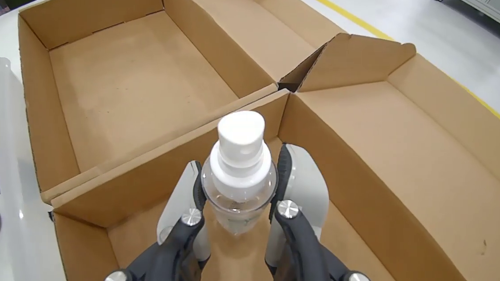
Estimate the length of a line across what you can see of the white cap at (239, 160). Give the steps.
Physical size ≈ 3.9 cm
Endpoints: (231, 113), (247, 200)
Size in the image = √((247 − 231)² + (200 − 113)²) = 88 px
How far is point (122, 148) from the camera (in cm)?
24.0
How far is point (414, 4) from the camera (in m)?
1.670
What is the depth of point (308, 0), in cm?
161.6
